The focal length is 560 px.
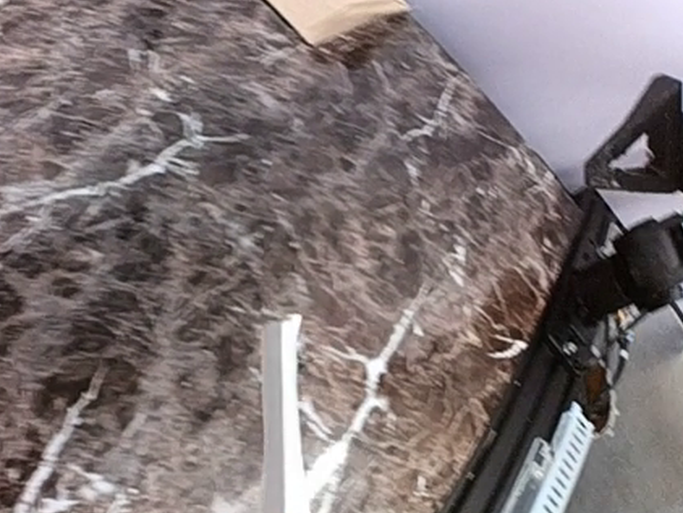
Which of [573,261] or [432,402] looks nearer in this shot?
[432,402]

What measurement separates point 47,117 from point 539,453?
491 millimetres

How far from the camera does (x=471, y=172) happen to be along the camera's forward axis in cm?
58.0

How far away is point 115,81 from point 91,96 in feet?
0.08

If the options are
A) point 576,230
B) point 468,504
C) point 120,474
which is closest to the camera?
point 120,474

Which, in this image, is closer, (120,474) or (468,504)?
(120,474)

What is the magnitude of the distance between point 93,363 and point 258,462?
0.394 feet

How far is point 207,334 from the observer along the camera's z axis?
1.145ft

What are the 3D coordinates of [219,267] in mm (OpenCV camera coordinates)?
(-83, 8, 373)

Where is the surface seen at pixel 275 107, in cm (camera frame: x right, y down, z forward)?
(-5.5, -12.8, 46.5)

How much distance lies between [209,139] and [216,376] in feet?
0.60

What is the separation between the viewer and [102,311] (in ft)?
1.04

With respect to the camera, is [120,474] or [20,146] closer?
[120,474]

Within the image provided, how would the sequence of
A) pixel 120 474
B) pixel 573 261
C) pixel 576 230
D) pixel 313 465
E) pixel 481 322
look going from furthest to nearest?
pixel 576 230
pixel 573 261
pixel 481 322
pixel 313 465
pixel 120 474

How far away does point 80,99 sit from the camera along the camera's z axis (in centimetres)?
36.4

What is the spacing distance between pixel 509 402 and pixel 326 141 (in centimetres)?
28.2

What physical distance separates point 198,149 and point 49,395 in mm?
212

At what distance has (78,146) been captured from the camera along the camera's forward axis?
350 millimetres

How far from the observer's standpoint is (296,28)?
525mm

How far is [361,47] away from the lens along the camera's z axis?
0.57 metres

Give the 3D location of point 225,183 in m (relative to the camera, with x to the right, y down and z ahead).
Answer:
(-0.086, -0.054, 0.404)

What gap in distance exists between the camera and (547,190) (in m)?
0.66

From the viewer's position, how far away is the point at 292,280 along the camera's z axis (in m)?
0.40
